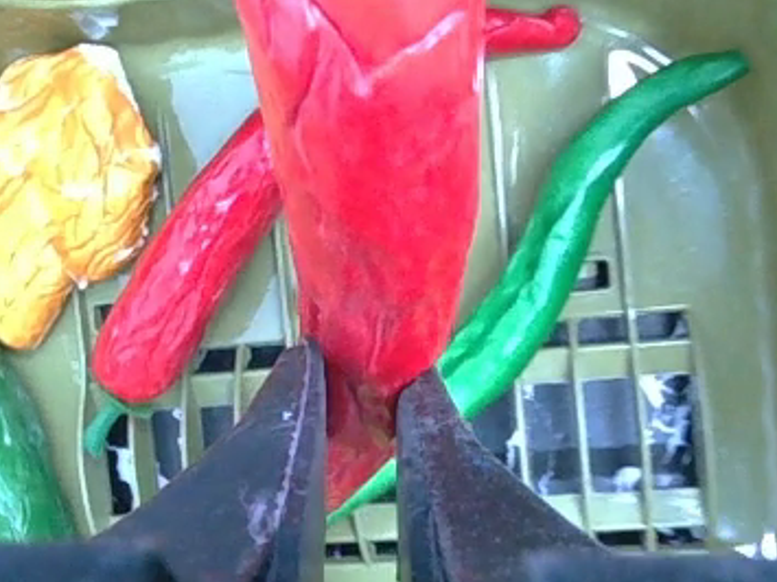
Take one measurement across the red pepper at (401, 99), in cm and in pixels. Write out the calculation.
Actual size ≈ 2.2 cm
Edges: (264, 126), (477, 85)
Size in pixels = √((477 − 264)² + (126 − 85)²) = 217 px
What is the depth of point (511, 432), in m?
0.263
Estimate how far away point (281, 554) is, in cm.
7.6
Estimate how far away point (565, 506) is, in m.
0.261
